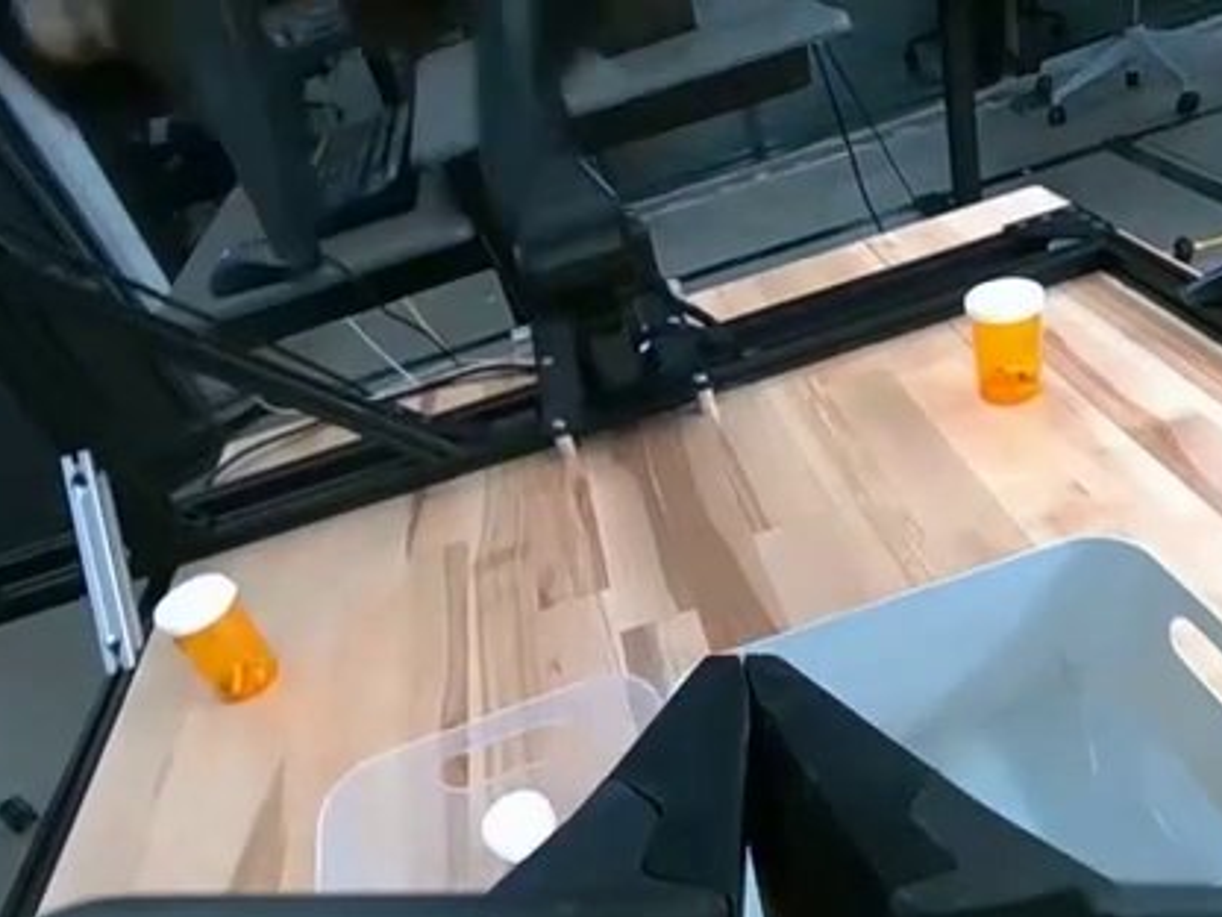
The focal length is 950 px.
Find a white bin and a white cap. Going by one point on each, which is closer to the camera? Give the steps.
White bin: at (1011, 665), depth: about 40.1 cm
White cap: at (1006, 298), depth: about 57.9 cm
Comparison: 40.1 < 57.9
Closer: white bin
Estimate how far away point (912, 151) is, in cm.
338.0
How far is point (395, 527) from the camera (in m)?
0.669
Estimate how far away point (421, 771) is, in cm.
38.0
